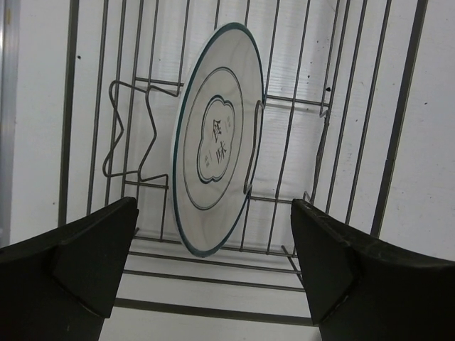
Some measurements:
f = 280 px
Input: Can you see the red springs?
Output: no
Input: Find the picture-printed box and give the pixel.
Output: not found
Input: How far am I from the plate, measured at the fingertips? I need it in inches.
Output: 3.4 in
